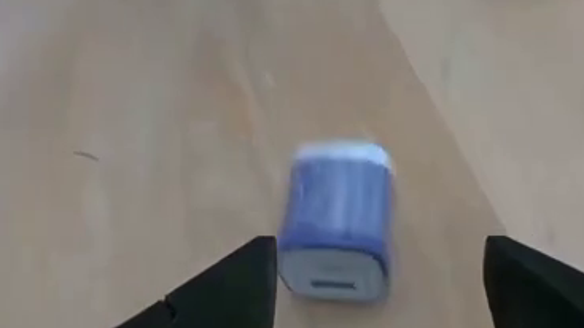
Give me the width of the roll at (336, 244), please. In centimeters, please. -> 2.7 centimeters
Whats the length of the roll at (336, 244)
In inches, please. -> 1.7 inches
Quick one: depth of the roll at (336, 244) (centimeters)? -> 12.4 centimeters
